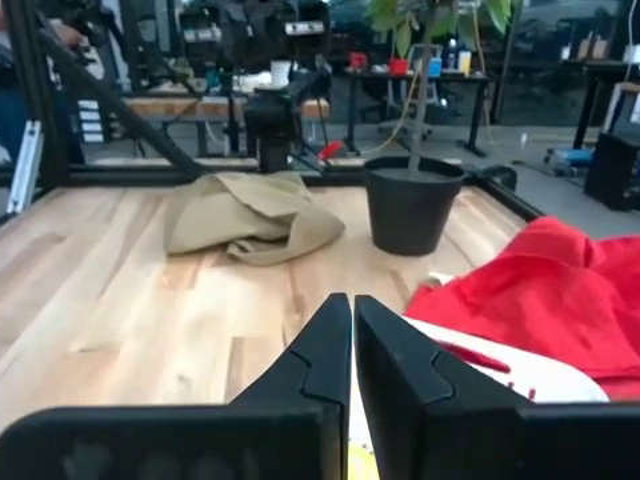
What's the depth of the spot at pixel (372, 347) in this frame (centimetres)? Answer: Depth: 8.4 centimetres.
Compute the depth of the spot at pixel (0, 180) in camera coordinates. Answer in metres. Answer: 0.705 metres.
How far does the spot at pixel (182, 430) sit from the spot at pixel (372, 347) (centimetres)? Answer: Somewhere around 5.4 centimetres.
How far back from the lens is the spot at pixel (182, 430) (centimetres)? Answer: 3.5 centimetres, roughly.
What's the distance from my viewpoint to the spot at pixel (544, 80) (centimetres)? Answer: 468.3 centimetres from the camera.
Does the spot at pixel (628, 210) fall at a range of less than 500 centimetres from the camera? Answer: yes
